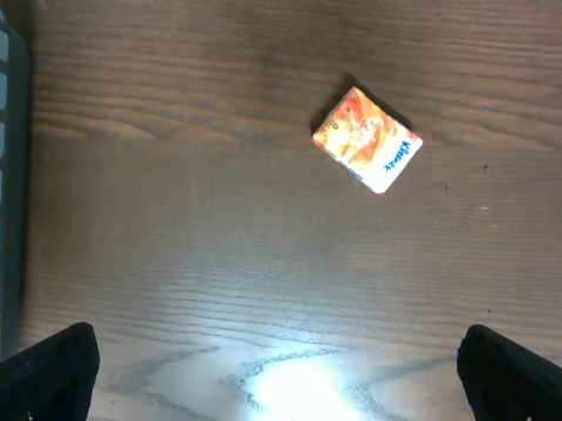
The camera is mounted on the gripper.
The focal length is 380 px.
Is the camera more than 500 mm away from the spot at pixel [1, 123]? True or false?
false

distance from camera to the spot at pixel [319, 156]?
I'd estimate 334 mm.

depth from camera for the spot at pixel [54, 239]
337 mm from the camera.

